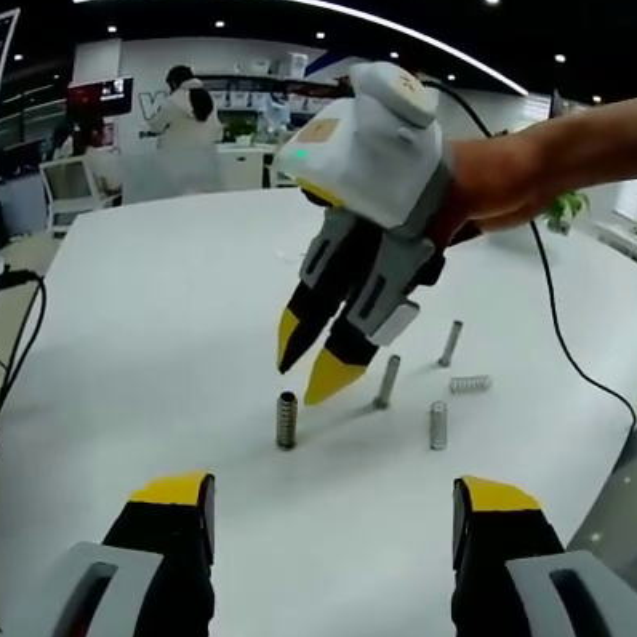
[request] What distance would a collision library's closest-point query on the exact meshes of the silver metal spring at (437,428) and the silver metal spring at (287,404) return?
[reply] 12 centimetres
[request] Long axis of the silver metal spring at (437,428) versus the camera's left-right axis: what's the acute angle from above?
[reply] 79 deg
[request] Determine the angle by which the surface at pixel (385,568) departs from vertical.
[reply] 90 deg
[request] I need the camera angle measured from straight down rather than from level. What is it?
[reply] 58 deg
